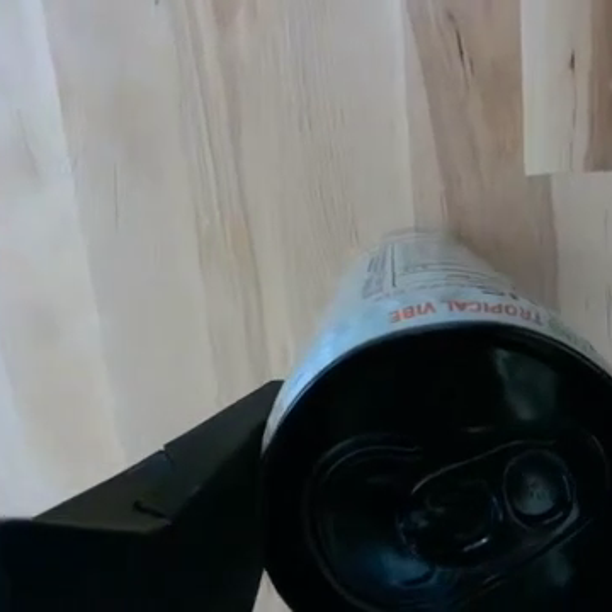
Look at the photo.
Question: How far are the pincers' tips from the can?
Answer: The can is 3.5 centimetres away.

